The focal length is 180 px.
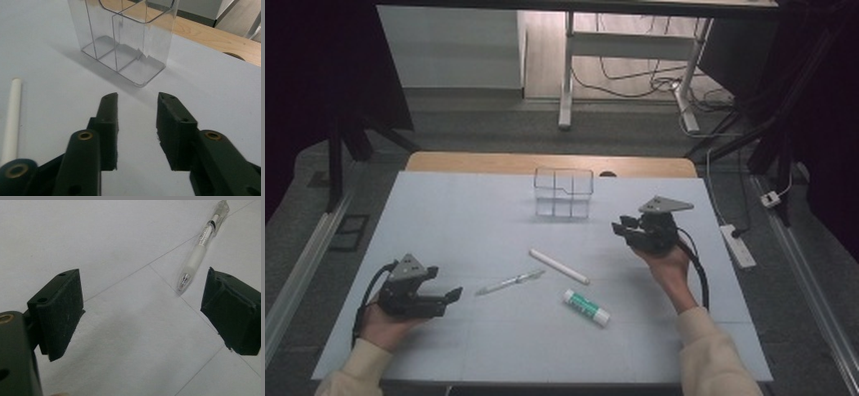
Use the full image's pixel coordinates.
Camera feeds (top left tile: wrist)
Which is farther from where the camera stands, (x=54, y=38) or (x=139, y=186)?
(x=54, y=38)

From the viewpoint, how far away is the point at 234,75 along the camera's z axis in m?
0.241

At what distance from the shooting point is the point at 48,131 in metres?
0.187

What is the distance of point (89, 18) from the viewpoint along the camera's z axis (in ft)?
0.684

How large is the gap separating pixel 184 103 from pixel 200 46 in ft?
0.398

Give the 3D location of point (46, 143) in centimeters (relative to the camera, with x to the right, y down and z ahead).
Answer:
(-8.6, 4.7, 17.8)

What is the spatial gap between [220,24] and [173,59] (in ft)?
5.103

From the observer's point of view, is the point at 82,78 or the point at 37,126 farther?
the point at 82,78

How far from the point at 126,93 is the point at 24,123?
0.401 ft

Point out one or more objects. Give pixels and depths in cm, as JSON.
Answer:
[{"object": "white stick", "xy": [13, 118], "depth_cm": 18.4}, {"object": "organizer", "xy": [125, 37], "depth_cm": 18.8}]

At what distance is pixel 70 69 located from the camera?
0.249m

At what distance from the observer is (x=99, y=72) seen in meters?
0.245

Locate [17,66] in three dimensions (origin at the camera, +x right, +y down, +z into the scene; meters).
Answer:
(-0.169, -0.047, 0.255)

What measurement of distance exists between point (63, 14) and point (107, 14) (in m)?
0.224

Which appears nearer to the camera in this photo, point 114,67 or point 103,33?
point 103,33

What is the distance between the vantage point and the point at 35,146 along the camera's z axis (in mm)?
175

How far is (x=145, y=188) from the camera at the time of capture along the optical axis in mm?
152

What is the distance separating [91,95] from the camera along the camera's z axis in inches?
8.65
